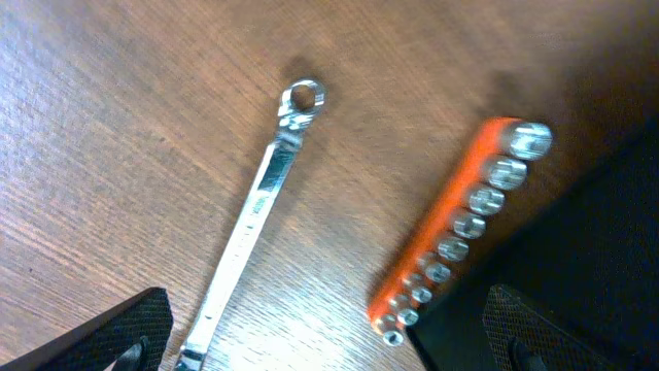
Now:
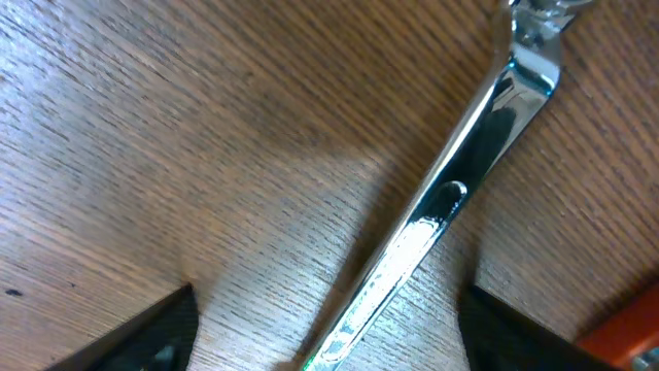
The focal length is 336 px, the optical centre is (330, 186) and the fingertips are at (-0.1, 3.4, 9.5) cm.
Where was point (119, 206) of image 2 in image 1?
[77, 211]
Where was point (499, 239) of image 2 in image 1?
[307, 232]
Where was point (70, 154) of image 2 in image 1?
[52, 178]
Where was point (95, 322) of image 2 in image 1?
[41, 300]
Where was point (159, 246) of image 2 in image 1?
[99, 239]
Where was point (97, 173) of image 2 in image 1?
[67, 190]
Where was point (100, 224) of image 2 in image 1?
[61, 223]
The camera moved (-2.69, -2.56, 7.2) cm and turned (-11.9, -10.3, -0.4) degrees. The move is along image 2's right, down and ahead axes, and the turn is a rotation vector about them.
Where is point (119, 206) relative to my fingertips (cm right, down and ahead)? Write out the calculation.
In image 1: (77, 211)
Lens distortion: small
Corrected for the turn = (77, 211) rotated by (11.9, 10.3, 0.4) degrees = (160, 140)
Disparity in y = 140 − 206 = -66 px
Pixels from centre = 140 − 186 = -46 px
Depth = (focal length × move down − pixels from centre × move ahead) / disparity = (336 × (-2.56) − (-46) × 7.2) / (-66) = (-860.16 − (-331.2)) / (-66) = -528.96 / (-66) = 8.0 cm
Right of the camera = (x − centre x) × depth / focal length = (119 − 330) × 8.0 / 336 = -5.0 cm
Down from the camera = (y − centre y) × depth / focal length = (206 − 186) × 8.0 / 336 = 0.5 cm
Offset = (right, down, depth) − fingertips = (-5.0, 0.5, 8.0) − (-0.1, 3.4, 9.5) = (-4.9, -2.9, -1.5) cm
Between the fingers? no
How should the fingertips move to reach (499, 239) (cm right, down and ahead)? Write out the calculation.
In image 1: (307, 232)
Lens distortion: small
Corrected for the turn = (307, 232) rotated by (11.9, 10.3, 0.4) degrees = (368, 162)
Disparity in x = 368 − 499 = -131 px
Pixels from centre = 368 − 330 = 38 px
Depth = (focal length × move right − pixels from centre × move ahead) / disparity = (336 × (-2.69) − 38 × 7.2) / (-131) = (-903.84 − 273.6) / (-131) = -1177.44 / (-131) = 9.0 cm
Right of the camera = (x − centre x) × depth / focal length = (499 − 330) × 9.0 / 336 = 4.5 cm
Down from the camera = (y − centre y) × depth / focal length = (239 − 186) × 9.0 / 336 = 1.4 cm
Offset = (right, down, depth) − fingertips = (4.5, 1.4, 9.0) − (-0.1, 3.4, 9.5) = (4.6, -2.0, -0.5) cm
Between the fingers? no
